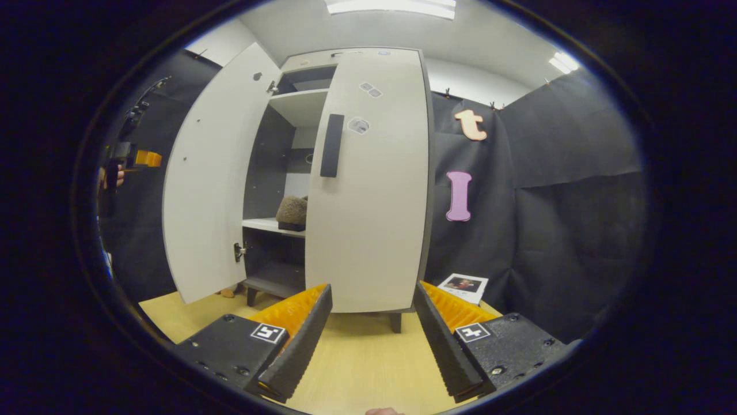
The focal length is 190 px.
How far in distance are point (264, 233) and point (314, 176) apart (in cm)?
34.6

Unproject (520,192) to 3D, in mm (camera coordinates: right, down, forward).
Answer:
(875, -130, 800)

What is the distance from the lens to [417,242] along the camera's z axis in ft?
1.295

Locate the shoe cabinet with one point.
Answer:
[345,57]

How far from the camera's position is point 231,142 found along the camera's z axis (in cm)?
33.0

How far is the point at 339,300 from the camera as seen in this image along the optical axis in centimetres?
37.6

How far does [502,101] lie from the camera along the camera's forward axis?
2.831ft

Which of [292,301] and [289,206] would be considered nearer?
[292,301]

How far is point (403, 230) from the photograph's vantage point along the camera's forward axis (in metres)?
0.392

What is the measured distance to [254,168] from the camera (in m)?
0.460

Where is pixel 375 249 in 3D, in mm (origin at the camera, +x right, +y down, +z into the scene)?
(11, 91, 384)

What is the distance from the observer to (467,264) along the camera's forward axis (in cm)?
90.6

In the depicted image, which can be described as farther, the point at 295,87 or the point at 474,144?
the point at 474,144

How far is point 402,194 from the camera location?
39.0 cm

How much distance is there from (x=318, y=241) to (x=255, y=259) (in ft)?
0.977

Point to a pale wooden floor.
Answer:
(356, 369)

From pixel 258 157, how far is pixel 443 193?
0.844 meters

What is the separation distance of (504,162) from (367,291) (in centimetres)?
109.5

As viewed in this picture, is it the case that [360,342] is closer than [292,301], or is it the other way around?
[292,301]
